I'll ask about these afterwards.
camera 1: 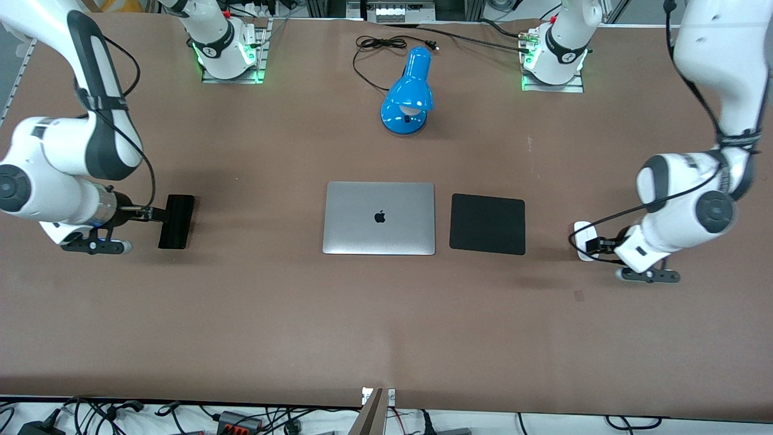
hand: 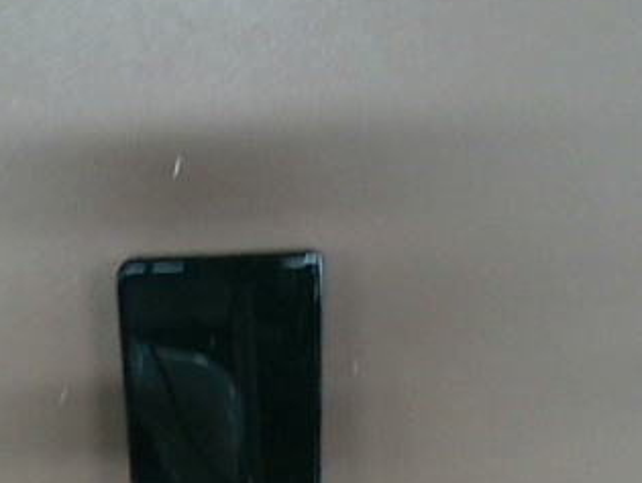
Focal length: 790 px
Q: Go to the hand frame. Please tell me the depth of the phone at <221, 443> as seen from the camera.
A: 27.6 cm
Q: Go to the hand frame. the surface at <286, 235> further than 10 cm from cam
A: yes
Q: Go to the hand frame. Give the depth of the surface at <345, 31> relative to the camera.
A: 26.6 cm
